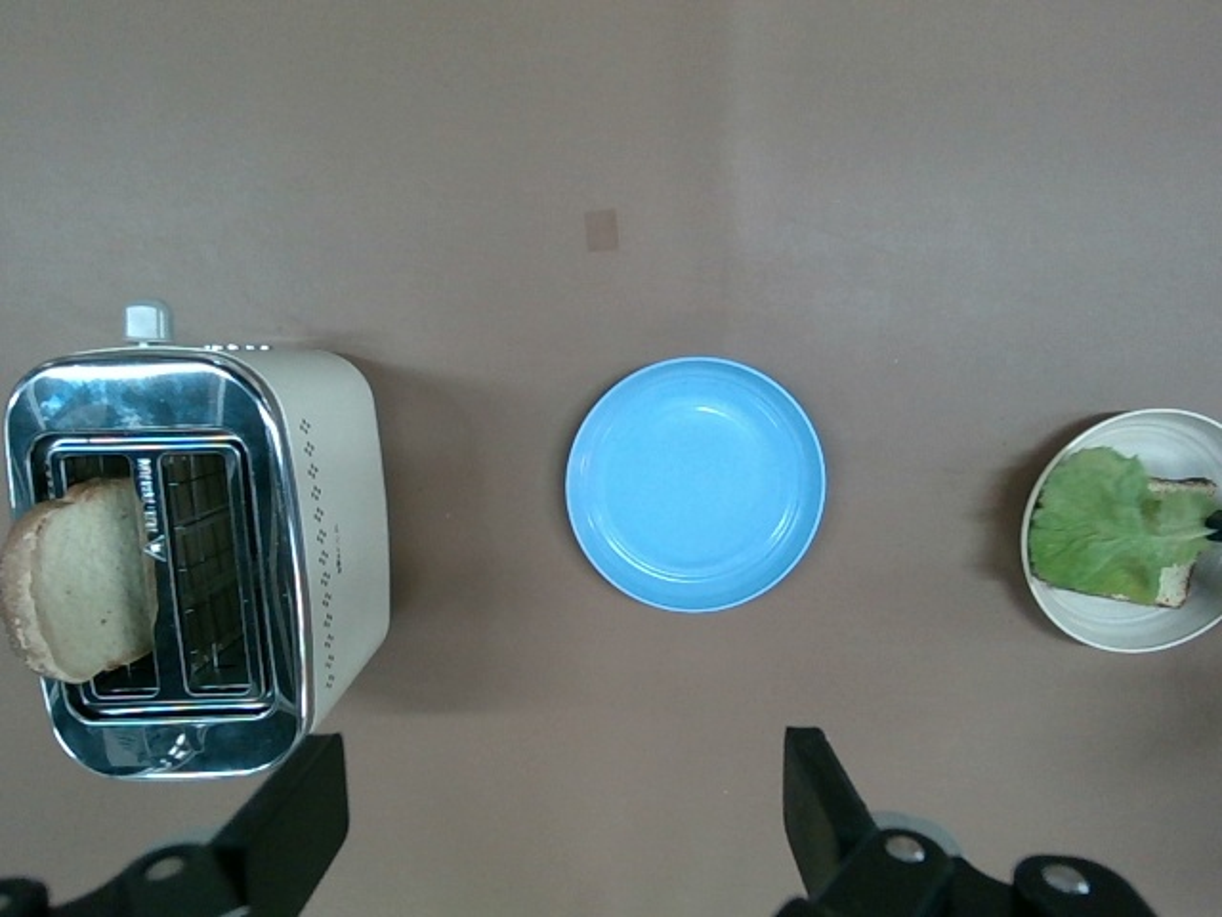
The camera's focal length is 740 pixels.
Prompt: Please determine how far apart the blue plate @ x=695, y=484 and the toaster @ x=189, y=554 are.
Response: Approx. 0.348 metres.

Prompt: Can I get the width of the blue plate?
Response: Approx. 0.200 metres.

Prompt: What depth does the camera see the blue plate at?
Response: Approx. 0.582 metres.

